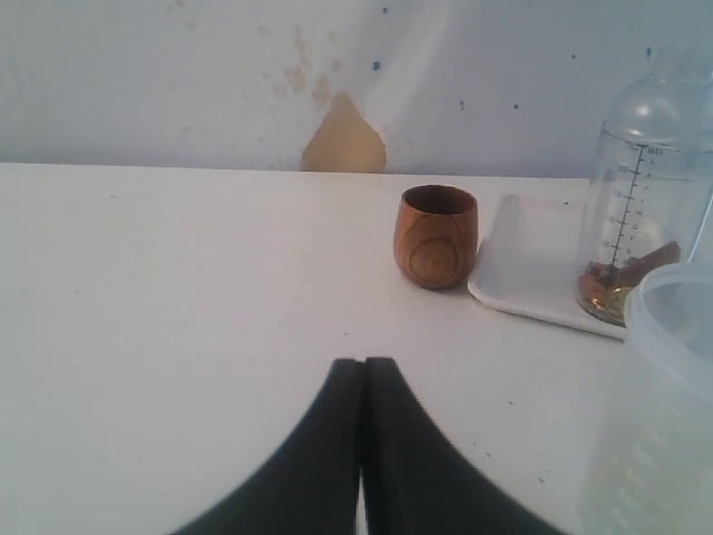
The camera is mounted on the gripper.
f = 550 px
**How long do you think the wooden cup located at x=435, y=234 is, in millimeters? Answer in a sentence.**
The span of the wooden cup located at x=435, y=234 along its longest direction is 87 mm.

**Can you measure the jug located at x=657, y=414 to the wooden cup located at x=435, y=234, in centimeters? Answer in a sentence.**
The 3D distance between the jug located at x=657, y=414 and the wooden cup located at x=435, y=234 comes to 20.7 cm.

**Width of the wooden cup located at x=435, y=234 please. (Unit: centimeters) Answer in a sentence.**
The breadth of the wooden cup located at x=435, y=234 is about 6.1 cm.

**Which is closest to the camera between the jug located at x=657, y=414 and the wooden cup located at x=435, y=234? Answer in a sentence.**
Of the jug located at x=657, y=414 and the wooden cup located at x=435, y=234, the one in front from the camera's view is the jug.

